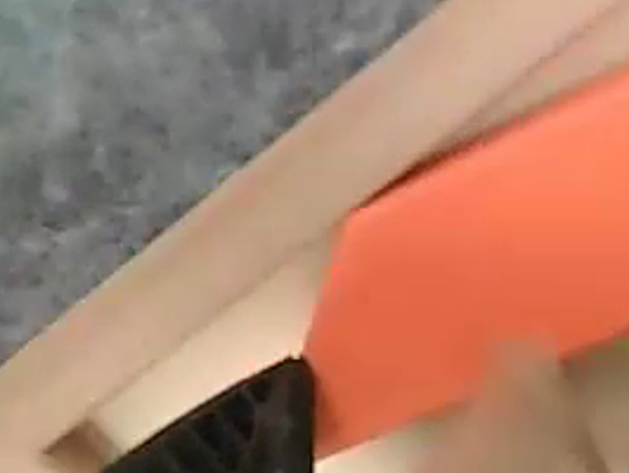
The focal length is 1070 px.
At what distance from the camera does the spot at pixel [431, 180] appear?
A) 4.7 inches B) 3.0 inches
A
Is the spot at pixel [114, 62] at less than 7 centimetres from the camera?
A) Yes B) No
B
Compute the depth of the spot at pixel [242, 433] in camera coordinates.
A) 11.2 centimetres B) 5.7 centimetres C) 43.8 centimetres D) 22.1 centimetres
A
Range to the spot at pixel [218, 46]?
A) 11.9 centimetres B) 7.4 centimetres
A
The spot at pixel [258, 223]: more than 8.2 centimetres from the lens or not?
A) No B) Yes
B
